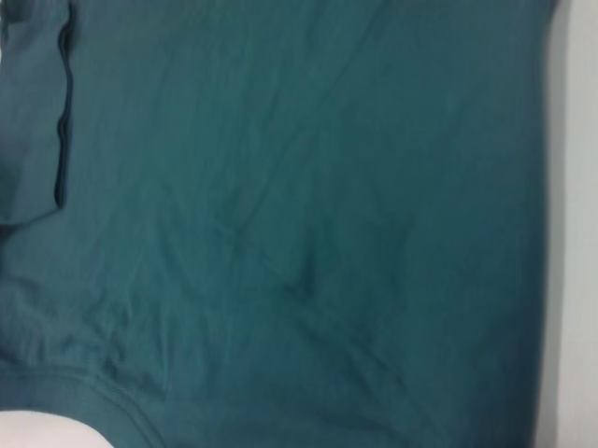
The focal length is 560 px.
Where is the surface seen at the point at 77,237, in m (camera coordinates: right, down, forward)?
(-0.152, 0.007, 0.383)

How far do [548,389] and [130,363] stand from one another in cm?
22.2

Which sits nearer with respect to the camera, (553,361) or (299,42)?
(553,361)

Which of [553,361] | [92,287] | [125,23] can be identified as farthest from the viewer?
[125,23]

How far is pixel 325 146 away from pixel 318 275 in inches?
2.55

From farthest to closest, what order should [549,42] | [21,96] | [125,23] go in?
[21,96] → [125,23] → [549,42]

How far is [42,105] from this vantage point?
1.494 feet

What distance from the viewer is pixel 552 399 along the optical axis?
19.6cm

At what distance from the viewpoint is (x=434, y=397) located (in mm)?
217

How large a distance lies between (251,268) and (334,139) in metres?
0.077

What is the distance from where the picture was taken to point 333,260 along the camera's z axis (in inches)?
10.15

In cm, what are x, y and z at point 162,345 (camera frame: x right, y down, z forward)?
(-7.7, 6.5, 31.0)

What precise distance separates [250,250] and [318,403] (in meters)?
0.084

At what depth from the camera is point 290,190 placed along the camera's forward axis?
0.929ft

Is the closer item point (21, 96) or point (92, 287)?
point (92, 287)

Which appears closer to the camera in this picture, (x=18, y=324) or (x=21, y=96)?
(x=18, y=324)

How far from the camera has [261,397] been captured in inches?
10.32

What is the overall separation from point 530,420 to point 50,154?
373mm

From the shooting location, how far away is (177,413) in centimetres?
29.0

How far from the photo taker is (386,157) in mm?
255

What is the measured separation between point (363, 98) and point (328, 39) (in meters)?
0.046

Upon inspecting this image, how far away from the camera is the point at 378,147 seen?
0.849 ft

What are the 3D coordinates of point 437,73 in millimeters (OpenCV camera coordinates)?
(59, -67, 250)
